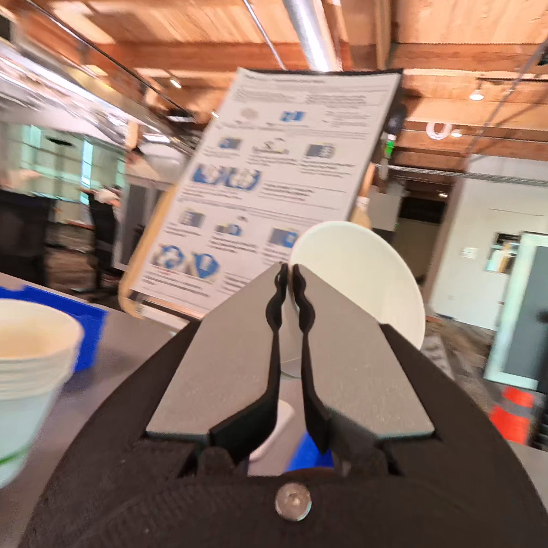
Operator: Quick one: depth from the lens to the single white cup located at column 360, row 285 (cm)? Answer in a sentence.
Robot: The picture puts the single white cup located at column 360, row 285 at a depth of 17.1 cm.
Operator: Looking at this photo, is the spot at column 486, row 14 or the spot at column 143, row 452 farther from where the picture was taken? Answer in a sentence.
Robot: Of the spot at column 486, row 14 and the spot at column 143, row 452, the more distant from the viewpoint is the spot at column 486, row 14.
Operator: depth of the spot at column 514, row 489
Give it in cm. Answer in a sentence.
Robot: The z-distance from the camera to the spot at column 514, row 489 is 5.0 cm.
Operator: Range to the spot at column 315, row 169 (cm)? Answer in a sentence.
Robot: Seen from the camera, the spot at column 315, row 169 lies at a depth of 43.4 cm.
